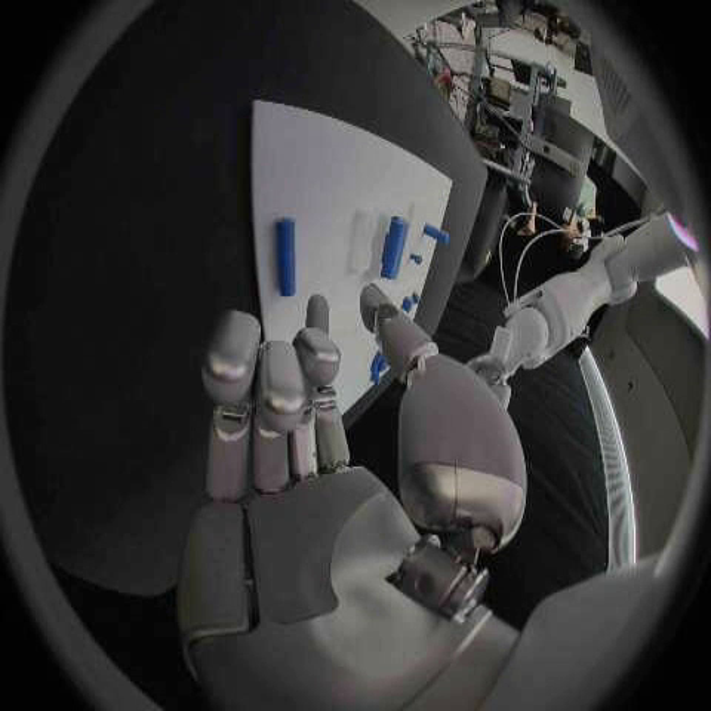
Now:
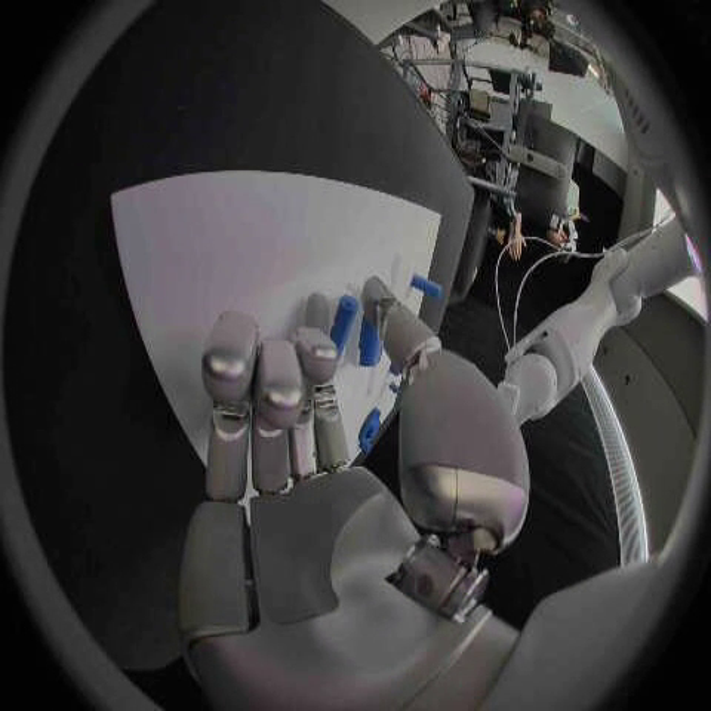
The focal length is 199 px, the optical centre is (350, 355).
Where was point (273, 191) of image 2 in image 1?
[339, 130]
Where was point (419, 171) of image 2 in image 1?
[434, 139]
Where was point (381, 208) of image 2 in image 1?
[403, 160]
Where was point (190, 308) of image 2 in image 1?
[283, 183]
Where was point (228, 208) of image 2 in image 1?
[314, 131]
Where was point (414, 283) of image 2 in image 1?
[426, 231]
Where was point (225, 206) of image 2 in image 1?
[313, 129]
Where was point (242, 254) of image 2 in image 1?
[317, 161]
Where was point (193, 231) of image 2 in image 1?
[294, 137]
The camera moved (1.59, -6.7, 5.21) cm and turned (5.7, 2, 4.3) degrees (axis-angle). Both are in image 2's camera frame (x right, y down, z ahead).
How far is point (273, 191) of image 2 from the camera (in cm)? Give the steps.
In image 1: (339, 130)
Lens distortion: too large to triangulate
Estimated depth ≈ 8.7 cm
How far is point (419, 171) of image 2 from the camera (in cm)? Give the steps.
In image 1: (434, 139)
Lens distortion: too large to triangulate
Estimated depth ≈ 19.3 cm
